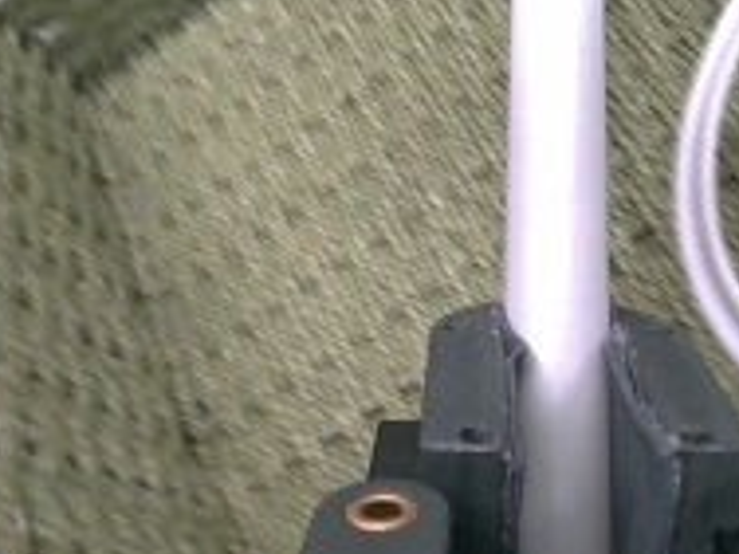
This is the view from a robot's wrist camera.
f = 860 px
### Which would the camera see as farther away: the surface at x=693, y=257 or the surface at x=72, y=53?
The surface at x=72, y=53.

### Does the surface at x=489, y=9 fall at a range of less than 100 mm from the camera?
Nope.

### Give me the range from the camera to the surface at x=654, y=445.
78 mm.

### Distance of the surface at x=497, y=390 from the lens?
86 mm.

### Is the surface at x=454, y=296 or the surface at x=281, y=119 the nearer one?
The surface at x=454, y=296.

